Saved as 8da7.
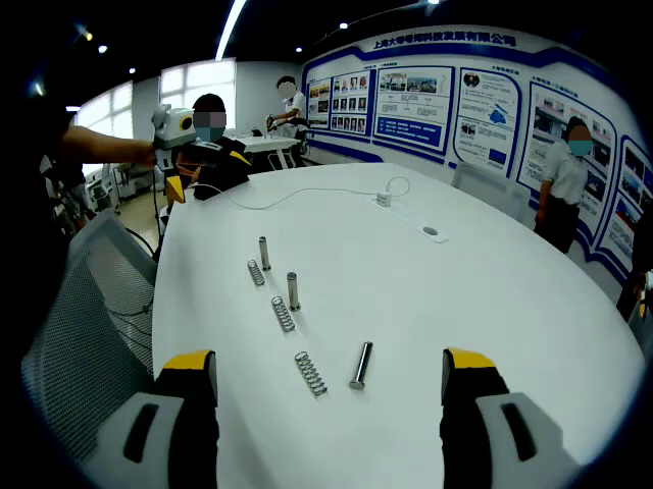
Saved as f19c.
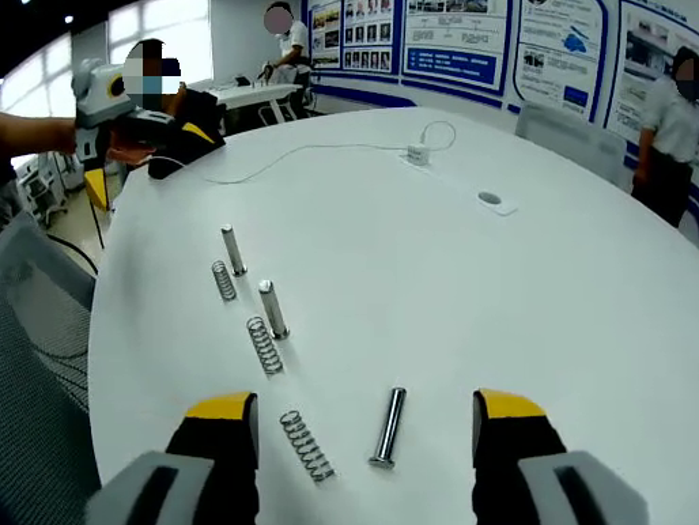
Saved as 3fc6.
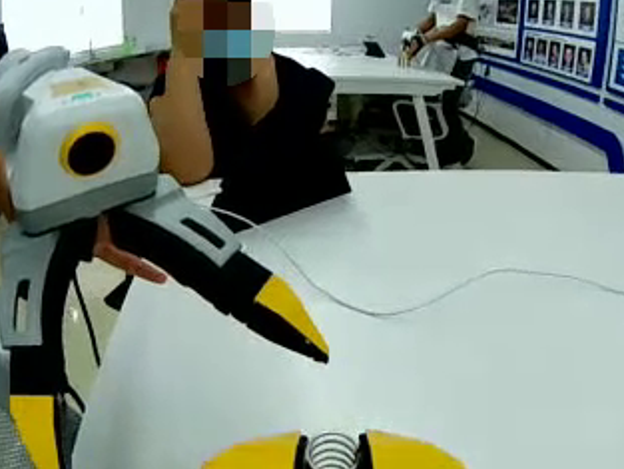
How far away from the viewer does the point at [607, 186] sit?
~29 in.
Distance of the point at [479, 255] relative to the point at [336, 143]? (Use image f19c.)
~18 in.
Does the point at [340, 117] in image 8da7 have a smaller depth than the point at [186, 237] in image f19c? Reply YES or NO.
NO.
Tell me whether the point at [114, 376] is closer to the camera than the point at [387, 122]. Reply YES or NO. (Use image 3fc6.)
YES.
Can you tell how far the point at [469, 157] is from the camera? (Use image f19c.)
~23 in.
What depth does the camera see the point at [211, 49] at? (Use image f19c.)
~118 in.
